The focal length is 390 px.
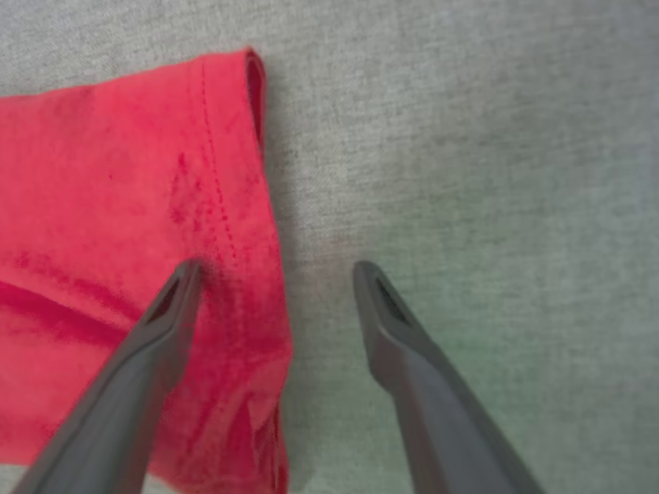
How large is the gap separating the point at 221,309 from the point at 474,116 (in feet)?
0.279

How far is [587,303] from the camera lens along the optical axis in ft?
0.341

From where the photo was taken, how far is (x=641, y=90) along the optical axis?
9.8 cm

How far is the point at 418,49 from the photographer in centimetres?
10.1

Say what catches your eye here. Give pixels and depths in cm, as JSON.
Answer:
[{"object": "garment", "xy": [8, 271], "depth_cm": 11.2}]

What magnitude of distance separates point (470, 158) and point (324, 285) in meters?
0.050

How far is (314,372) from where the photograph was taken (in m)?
0.114

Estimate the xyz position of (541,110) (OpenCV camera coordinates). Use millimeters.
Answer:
(51, -33, 100)

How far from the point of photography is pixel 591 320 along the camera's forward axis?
4.11 inches

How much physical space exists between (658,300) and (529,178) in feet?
0.142

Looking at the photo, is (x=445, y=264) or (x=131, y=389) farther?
(x=445, y=264)

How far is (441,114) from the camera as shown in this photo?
0.102 metres

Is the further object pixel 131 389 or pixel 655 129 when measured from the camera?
pixel 655 129

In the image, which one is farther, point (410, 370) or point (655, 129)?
point (655, 129)

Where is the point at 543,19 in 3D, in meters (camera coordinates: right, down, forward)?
(0.051, -0.055, 0.098)

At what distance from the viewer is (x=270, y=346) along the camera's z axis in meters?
0.111

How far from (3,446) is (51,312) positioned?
0.058m

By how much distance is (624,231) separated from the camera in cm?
10.1
